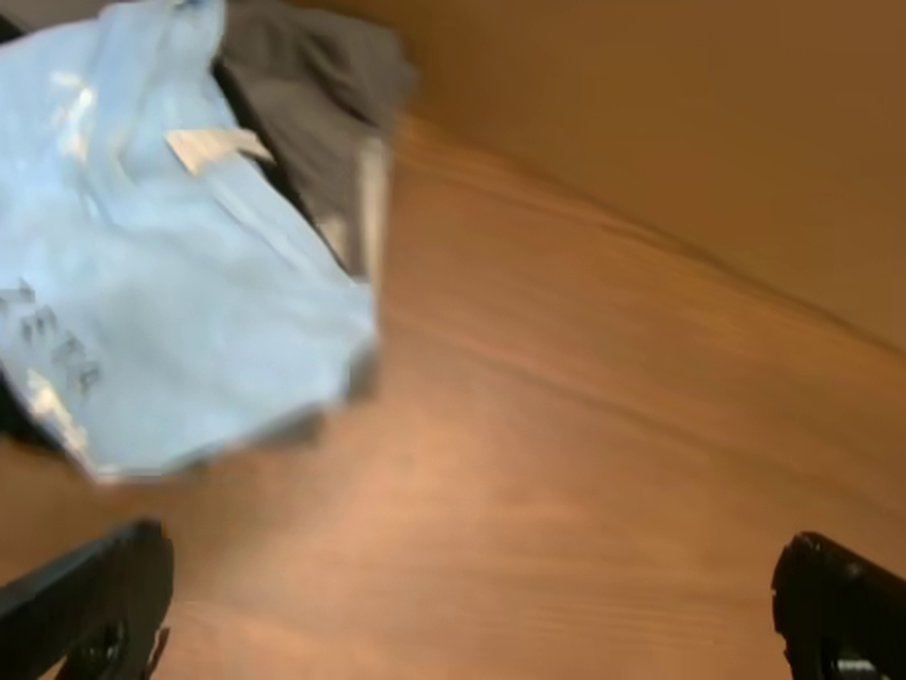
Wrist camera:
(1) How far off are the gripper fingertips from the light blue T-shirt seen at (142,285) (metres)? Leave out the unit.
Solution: 0.258
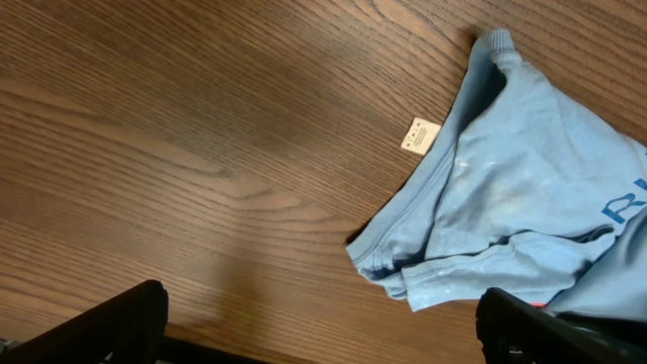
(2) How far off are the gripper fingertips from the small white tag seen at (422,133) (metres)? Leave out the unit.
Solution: 0.193
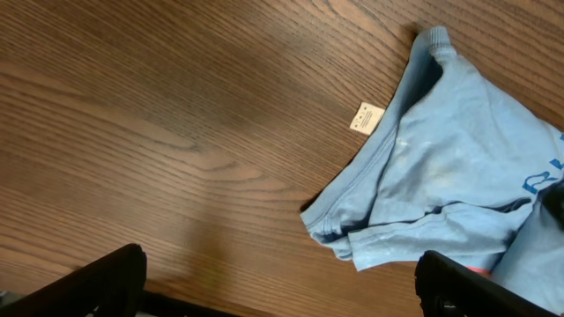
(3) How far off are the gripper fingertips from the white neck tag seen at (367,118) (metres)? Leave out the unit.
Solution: 0.194
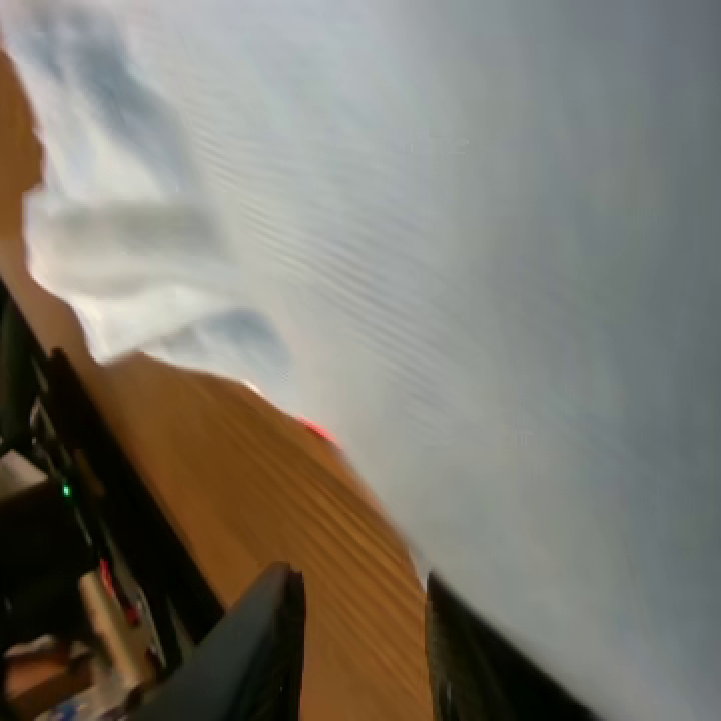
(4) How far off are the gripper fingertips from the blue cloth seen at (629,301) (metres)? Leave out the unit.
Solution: 0.055
